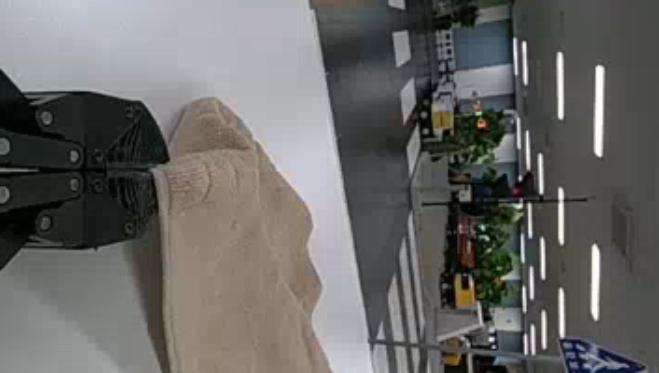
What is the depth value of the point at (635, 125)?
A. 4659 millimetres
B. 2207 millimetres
A
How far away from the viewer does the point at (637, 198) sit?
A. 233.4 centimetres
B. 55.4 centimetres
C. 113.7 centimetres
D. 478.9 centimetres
D
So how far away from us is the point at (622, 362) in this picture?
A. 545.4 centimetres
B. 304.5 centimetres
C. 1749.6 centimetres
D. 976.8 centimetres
B
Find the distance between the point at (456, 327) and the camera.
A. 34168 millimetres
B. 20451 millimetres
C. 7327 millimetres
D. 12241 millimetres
C
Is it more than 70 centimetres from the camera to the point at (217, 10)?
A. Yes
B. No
B
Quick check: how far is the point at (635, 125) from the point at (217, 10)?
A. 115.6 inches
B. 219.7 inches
B
